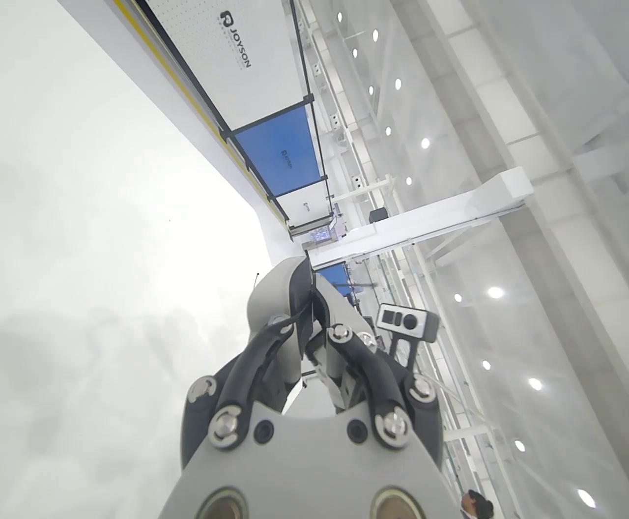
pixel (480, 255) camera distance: 328.9 centimetres
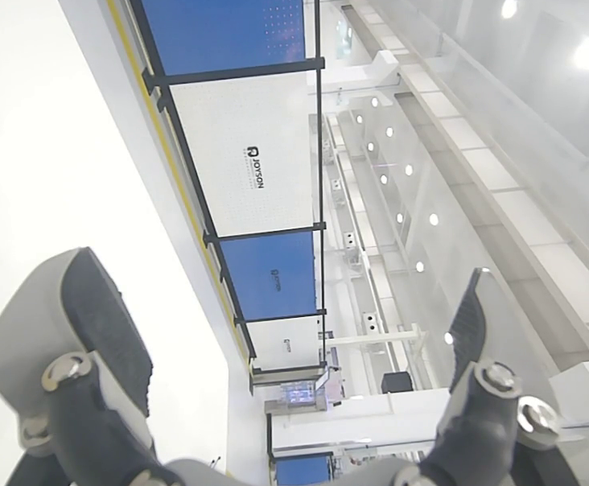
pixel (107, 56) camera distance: 155.8 centimetres
